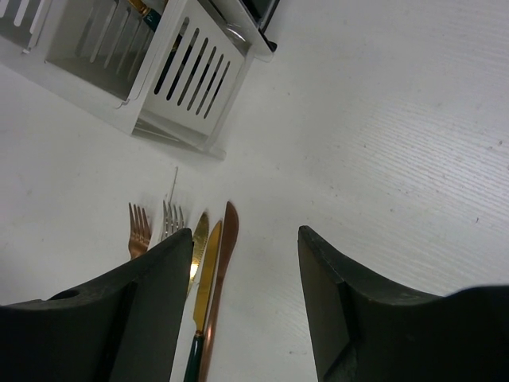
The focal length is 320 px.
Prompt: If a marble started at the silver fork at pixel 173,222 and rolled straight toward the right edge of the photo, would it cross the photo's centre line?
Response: yes

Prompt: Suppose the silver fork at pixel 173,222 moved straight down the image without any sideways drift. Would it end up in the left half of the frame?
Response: yes

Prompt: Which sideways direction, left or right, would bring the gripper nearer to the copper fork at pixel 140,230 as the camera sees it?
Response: left

